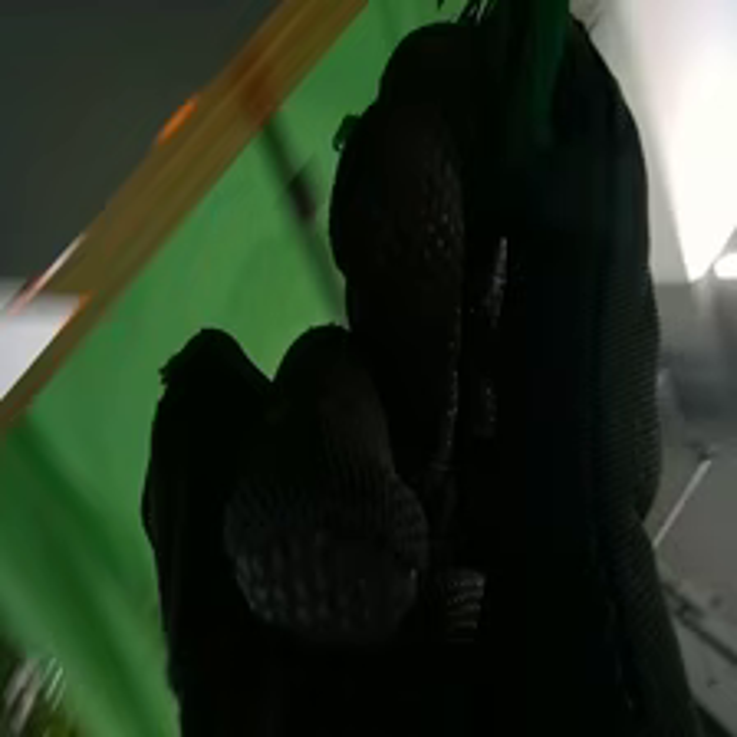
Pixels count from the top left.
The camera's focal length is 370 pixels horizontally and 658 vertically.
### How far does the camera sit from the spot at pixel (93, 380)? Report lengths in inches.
It's roughly 44.7 in from the lens.

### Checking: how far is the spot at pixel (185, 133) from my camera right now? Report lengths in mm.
263 mm.

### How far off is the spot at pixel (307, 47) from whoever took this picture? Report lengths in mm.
Roughly 330 mm.

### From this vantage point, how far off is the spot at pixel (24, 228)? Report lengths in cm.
I'd estimate 19.5 cm.

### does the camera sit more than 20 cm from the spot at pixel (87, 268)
yes

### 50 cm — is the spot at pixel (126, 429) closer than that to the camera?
no

